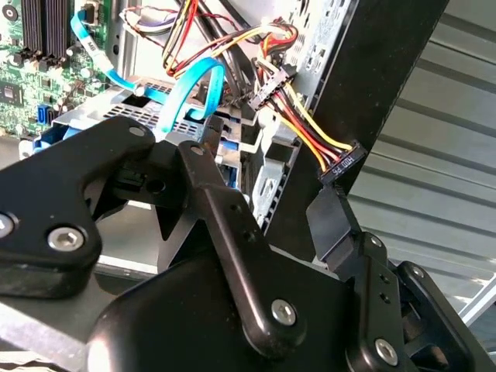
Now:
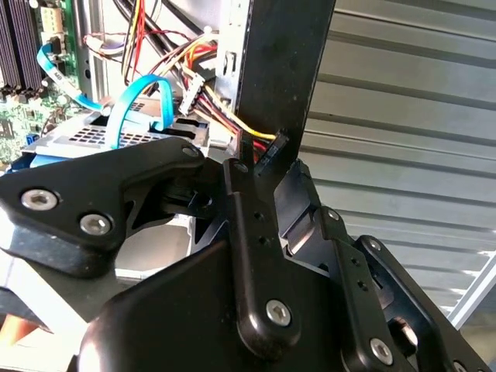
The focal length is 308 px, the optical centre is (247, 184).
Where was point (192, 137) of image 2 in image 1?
[228, 131]
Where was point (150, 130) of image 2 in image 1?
[185, 117]
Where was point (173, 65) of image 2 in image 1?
[221, 53]
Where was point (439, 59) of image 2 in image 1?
[472, 86]
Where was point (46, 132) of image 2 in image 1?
[62, 104]
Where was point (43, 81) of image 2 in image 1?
[68, 50]
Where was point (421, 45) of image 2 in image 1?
[458, 70]
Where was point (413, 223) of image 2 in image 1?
[417, 244]
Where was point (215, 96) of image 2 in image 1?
[294, 93]
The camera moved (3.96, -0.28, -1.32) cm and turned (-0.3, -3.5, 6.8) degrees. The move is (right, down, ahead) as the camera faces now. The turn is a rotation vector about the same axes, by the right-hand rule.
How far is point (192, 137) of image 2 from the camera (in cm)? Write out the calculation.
In image 1: (228, 131)
Lens distortion: small
Without the rotation = (228, 131) rotated by (0.3, 3.5, -6.8) degrees = (241, 131)
Parallax in x = 241 - 192 = 49 px
Pixels from centre = 241 - 247 = -6 px
Depth = (focal length · move right - pixels from centre · move ahead) / parallax = (308 · 3.96 - (-6) · (-1.32)) / 49 = (1219.68 - 7.92) / 49 = 1211.76 / 49 = 24.7 cm
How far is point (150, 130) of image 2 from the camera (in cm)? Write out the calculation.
In image 1: (185, 117)
Lens distortion: small
Without the rotation = (185, 117) rotated by (0.3, 3.5, -6.8) degrees = (197, 123)
Parallax in x = 197 - 150 = 47 px
Pixels from centre = 197 - 247 = -50 px
Depth = (focal length · move right - pixels from centre · move ahead) / parallax = (308 · 3.96 - (-50) · (-1.32)) / 47 = (1219.68 - 66) / 47 = 1153.68 / 47 = 24.5 cm
